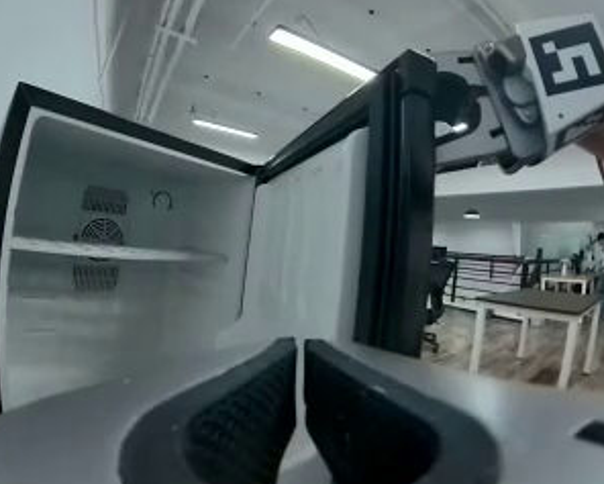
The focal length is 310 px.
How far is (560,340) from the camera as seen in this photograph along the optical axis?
3.501m

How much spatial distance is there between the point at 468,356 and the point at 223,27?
5060mm

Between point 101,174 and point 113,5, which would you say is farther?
point 113,5

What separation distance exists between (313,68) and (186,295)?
4.601 meters

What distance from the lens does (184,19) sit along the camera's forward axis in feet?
7.285

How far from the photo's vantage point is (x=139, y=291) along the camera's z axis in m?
0.607

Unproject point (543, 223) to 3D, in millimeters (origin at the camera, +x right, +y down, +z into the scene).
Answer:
(4367, -192, 4770)

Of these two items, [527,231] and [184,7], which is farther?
[527,231]

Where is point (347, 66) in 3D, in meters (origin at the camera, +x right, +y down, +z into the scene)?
(0.494, -1.839, 2.888)

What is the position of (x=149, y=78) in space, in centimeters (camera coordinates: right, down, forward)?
(-189.2, -195.8, 320.6)

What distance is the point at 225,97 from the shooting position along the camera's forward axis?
17.244ft

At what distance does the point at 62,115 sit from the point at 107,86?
10.034 ft

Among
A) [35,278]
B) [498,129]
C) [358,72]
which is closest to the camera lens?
[498,129]

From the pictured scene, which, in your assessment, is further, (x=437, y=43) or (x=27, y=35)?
(x=437, y=43)

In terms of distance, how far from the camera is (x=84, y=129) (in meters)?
0.313

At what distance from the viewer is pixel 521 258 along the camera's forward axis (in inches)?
189.39

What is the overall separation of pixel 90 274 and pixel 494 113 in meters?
0.655

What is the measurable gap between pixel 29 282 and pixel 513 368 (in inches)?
147.99

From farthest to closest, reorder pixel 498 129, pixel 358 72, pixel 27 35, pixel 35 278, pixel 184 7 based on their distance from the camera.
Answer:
pixel 358 72
pixel 184 7
pixel 27 35
pixel 35 278
pixel 498 129

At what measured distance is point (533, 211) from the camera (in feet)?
15.630

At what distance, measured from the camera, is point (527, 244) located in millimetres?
4892

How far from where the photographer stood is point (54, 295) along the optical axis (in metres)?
0.462

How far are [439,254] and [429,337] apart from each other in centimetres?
111.9
